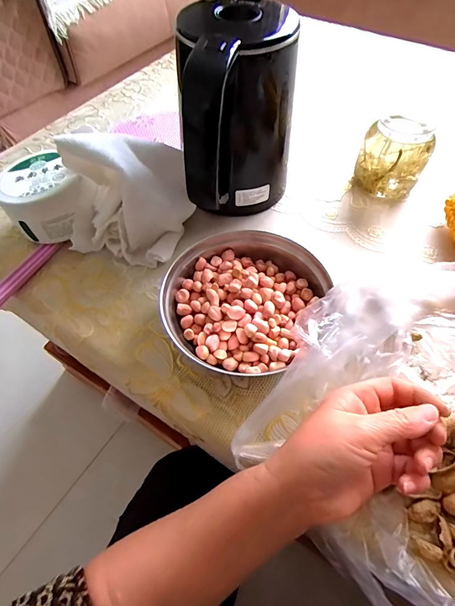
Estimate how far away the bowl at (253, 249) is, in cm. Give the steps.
Edge pixels: (180, 353), (299, 244)
Actual span ~ 14.6 cm
Span in pixels = sqrt((299 - 180)**2 + (353 - 244)**2) = 161 px
Focal length ~ 350 px
Depth = focal length * actual span / span in pixels = 350 * 14.6 / 161 = 31.7 cm
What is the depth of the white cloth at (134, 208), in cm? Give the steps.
Edge pixels: (56, 136), (167, 260)
Actual span ~ 16.6 cm
Span in pixels = sqrt((167 - 56)**2 + (260 - 136)**2) = 166 px
Depth = focal length * actual span / span in pixels = 350 * 16.6 / 166 = 35.0 cm
